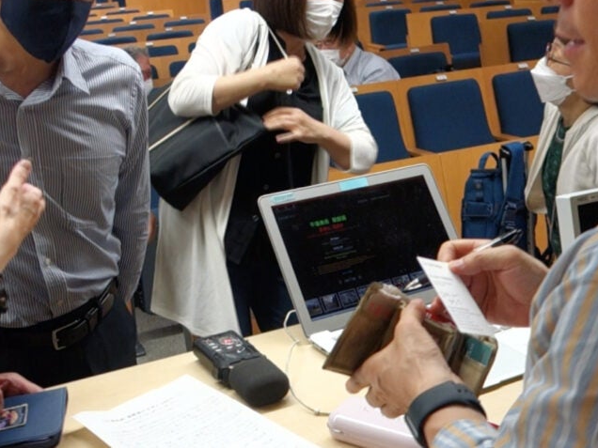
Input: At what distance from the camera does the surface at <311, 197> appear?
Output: 5.3 feet
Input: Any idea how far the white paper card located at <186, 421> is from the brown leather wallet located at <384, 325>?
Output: 1.0 feet
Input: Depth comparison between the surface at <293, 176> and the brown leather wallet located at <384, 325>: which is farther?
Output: the surface at <293, 176>
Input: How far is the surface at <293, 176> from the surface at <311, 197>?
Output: 0.9 feet
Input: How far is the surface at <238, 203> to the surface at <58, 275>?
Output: 1.3 feet
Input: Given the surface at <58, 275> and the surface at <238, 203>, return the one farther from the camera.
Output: the surface at <238, 203>
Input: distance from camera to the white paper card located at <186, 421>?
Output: 4.7 feet
